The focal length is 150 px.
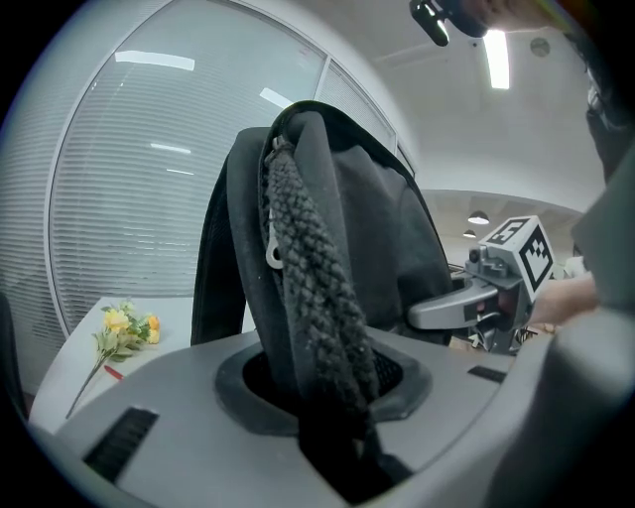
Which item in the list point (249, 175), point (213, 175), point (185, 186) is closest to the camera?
point (249, 175)

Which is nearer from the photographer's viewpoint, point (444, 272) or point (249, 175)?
point (249, 175)

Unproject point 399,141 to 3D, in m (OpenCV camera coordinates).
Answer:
(0.925, -1.288, 1.370)

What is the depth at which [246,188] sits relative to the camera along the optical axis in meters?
0.091

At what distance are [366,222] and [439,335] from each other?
6.29 inches

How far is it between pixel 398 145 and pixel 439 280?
1.988m

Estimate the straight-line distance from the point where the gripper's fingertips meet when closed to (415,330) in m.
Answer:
0.107

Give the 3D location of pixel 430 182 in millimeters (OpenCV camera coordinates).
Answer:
(1715, -1097, 1879)

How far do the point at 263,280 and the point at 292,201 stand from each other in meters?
0.045

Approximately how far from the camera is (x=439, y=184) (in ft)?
5.868

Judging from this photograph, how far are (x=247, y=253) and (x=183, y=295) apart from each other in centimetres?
63.4

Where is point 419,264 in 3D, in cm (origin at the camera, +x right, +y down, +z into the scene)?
(11.5, 1.3, 15.4)

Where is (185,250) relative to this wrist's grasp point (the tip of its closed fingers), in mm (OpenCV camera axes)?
(-506, -62, 338)

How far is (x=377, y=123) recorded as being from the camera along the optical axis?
42.48 inches

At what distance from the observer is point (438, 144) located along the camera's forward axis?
5.595 feet

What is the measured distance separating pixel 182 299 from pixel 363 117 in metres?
1.624

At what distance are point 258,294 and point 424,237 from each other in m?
0.183

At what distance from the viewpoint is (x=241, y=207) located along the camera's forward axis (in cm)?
8.7

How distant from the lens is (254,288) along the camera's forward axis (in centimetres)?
7.8

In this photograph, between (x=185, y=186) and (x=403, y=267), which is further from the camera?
(x=185, y=186)

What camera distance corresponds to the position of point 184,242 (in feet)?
1.449

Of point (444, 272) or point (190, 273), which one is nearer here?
point (444, 272)

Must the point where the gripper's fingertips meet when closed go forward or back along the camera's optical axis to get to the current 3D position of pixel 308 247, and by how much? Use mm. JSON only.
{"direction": "back", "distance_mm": 42}

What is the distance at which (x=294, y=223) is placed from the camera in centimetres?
7.1

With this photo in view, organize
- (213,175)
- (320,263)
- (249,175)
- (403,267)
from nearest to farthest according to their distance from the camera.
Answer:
(320,263)
(249,175)
(403,267)
(213,175)

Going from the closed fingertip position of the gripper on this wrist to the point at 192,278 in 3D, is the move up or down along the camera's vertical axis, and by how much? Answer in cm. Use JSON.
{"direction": "down", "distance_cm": 4.7}

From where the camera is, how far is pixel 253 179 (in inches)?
3.64
